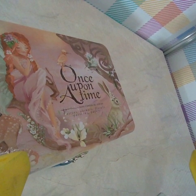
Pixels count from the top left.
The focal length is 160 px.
Approach-axis distance from fingertips to the tin at pixel (53, 94), please.
11.5 centimeters
Need to know: does aligning with the tin at pixel (53, 94) require a leftward move of the jaws?
Yep
